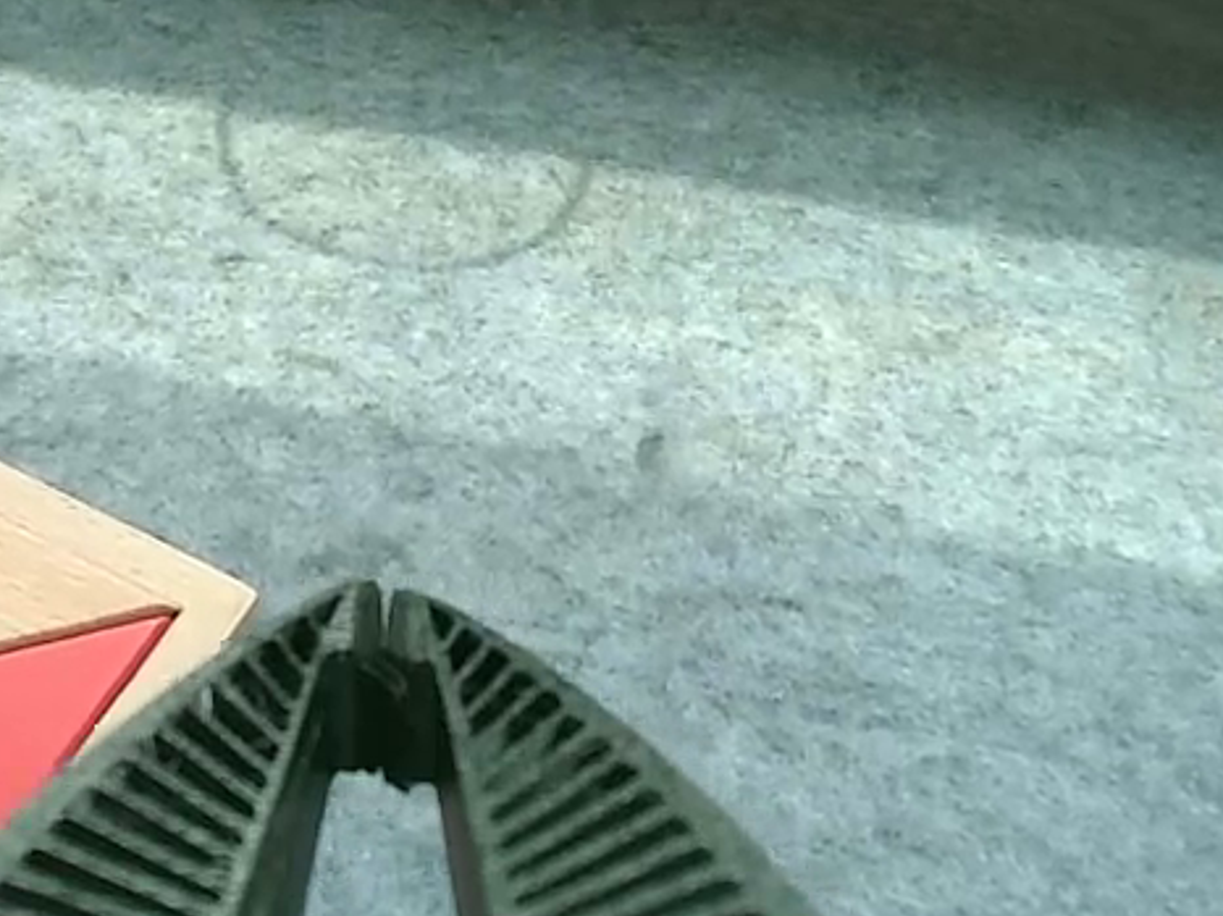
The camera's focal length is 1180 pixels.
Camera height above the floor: 18.6 centimeters.
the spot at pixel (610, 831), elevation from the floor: 9.8 centimeters.
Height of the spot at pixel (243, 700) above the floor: 8.7 centimeters.
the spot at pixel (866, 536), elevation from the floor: 0.0 centimeters.
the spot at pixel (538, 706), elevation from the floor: 8.9 centimeters.
